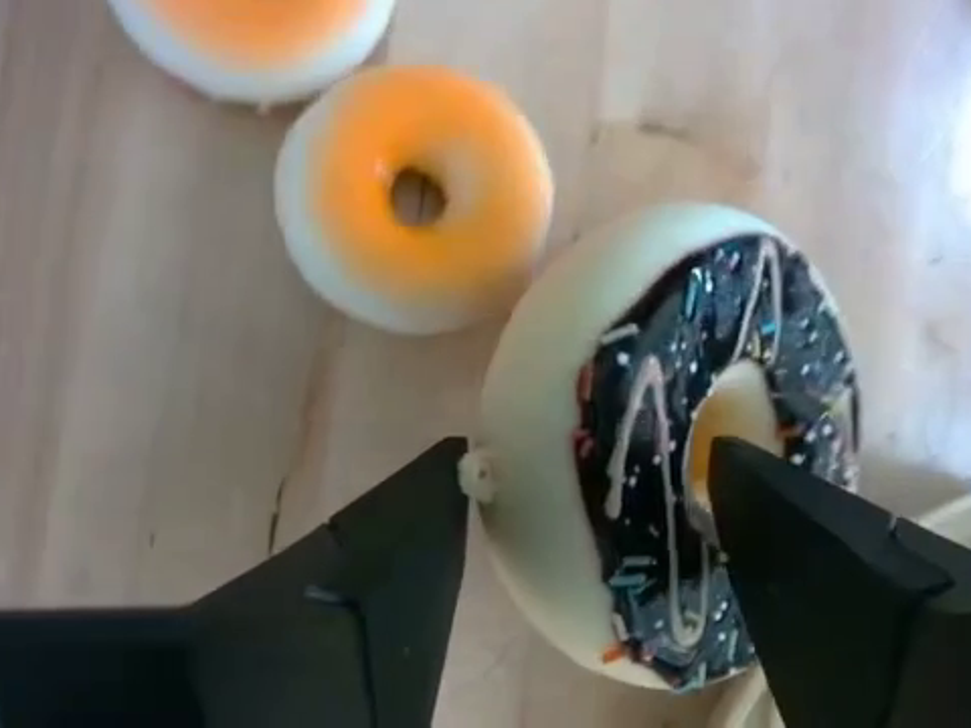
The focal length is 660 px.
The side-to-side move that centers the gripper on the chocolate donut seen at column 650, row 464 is 7 mm to the right.
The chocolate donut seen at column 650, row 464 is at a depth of 101 mm.
